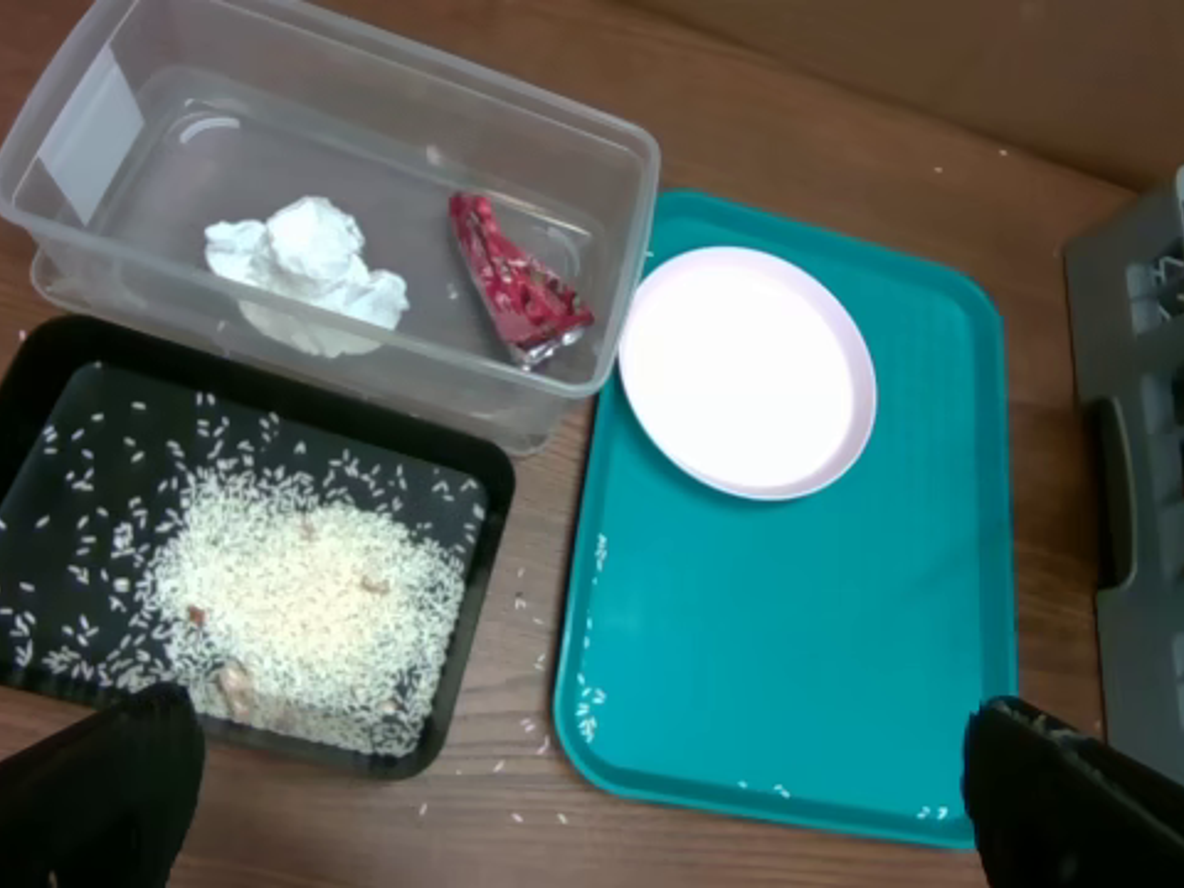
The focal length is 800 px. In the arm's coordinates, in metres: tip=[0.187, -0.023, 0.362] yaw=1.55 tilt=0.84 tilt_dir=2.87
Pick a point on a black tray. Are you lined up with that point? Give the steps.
Black tray: at (77, 344)
Where the gripper would land if lowered straight down: (399, 734)
Gap right in the picture ≈ -0.191 m
Gap up in the picture ≈ 0.199 m
Picture right, in the arm's axes = (cos(yaw), sin(yaw)) = (cos(1.55), sin(1.55)) = (0.021, 1.000)
Picture up, in the arm's axes = (-sin(yaw), cos(yaw)) = (-1.000, 0.021)
Move = gap right * picture right + gap up * picture up = -0.191 * (0.021, 1.000) + 0.199 * (-1.000, 0.021) = (-0.203, -0.187) m
Goal = tip + move = (0.187, -0.023) + (-0.203, -0.187) = (-0.016, -0.210) m
Distance to move = sqrt((-0.203)^2 + (-0.187)^2) = 0.276 m
Lined up (within 0.02 m)? 0.276 >= 0.02, so no
